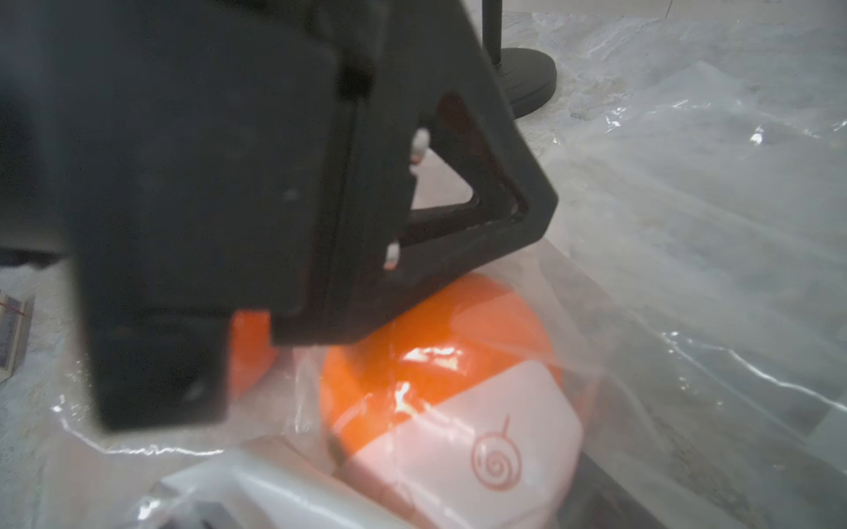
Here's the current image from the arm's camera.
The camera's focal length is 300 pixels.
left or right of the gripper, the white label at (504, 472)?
right
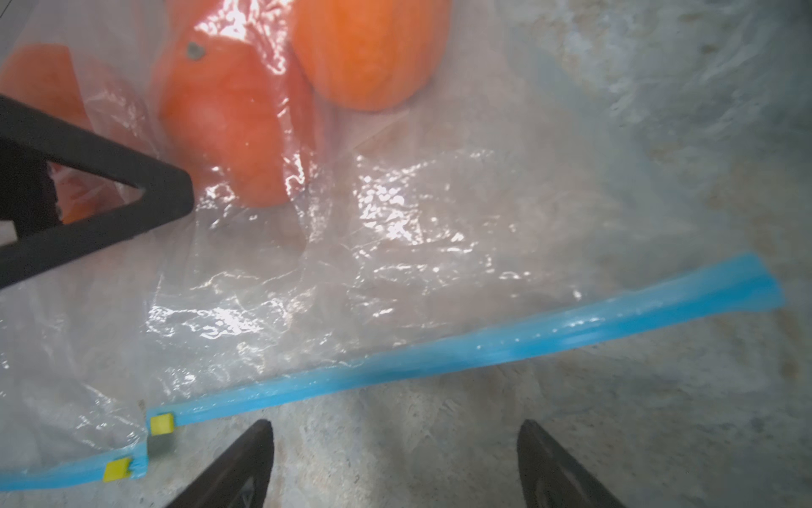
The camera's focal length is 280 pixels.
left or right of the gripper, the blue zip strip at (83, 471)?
left
